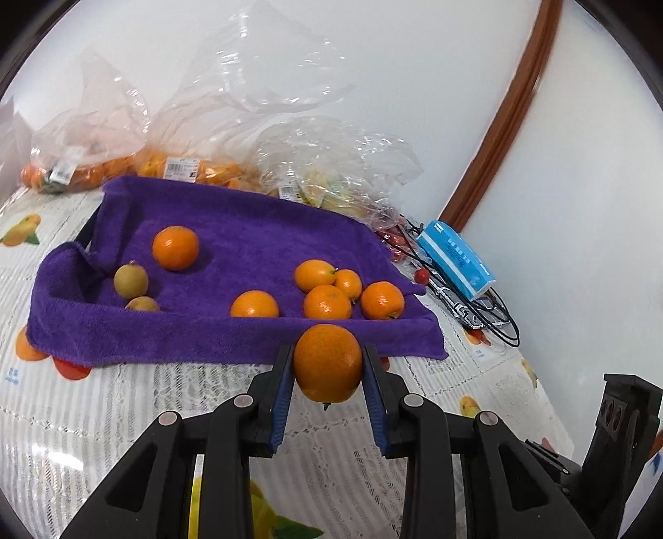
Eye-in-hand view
d(the surface at column 409, row 117, the surface at column 448, row 137): 135 mm.
d(the surface at column 158, row 256, the surface at column 260, row 163): 199 mm.
line length the surface at column 380, row 280 to the surface at column 487, row 139: 589 mm.
the surface at column 158, row 256 z-depth: 173 mm.
depth of the surface at column 260, row 163: 305 mm.
